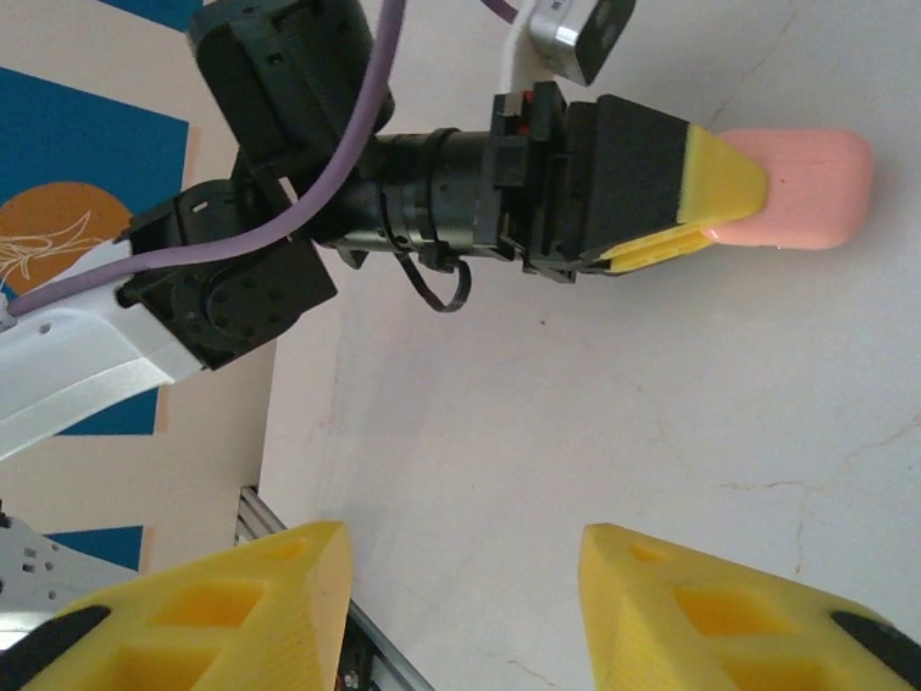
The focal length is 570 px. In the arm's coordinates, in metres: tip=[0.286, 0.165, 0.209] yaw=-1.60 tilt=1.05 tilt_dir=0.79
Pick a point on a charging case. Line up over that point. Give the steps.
Charging case: pixel (806, 187)
Where the gripper would land: (876, 489)
Gap right in the image ~ 0.003 m
Gap up in the image ~ 0.107 m
Image right, in the arm's axes = (cos(yaw), sin(yaw)) = (cos(-1.60), sin(-1.60)) = (-0.029, -1.000)
Image up, in the arm's axes = (-sin(yaw), cos(yaw)) = (1.000, -0.029)
Move = gap right * image right + gap up * image up = 0.003 * (-0.029, -1.000) + 0.107 * (1.000, -0.029) = (0.107, -0.006) m
New position = tip + move = (0.286, 0.165) + (0.107, -0.006) = (0.393, 0.159) m
Distance to move = sqrt(0.107**2 + (-0.006)**2) = 0.107 m
Lined up before the move (within 0.02 m)? 0.107 >= 0.02, so no
